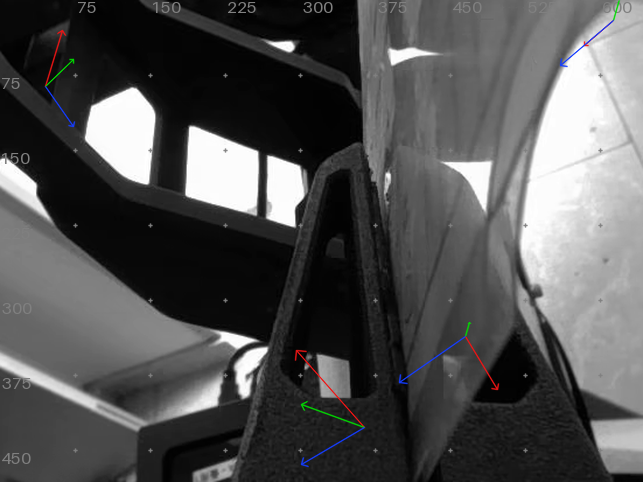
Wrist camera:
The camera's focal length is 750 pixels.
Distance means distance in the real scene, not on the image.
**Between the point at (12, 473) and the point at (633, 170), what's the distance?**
I get 4.6 ft.

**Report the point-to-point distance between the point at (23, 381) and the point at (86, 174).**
It's about 4.4 ft.

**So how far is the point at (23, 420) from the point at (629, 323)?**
Around 3.8 ft.

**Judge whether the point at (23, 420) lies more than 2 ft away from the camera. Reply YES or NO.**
YES

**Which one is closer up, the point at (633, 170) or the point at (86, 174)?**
The point at (86, 174) is closest.

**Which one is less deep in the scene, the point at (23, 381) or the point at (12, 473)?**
The point at (23, 381) is in front.

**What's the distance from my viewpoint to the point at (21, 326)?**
4.8 ft or so.

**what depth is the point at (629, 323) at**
That's 4.5 ft.

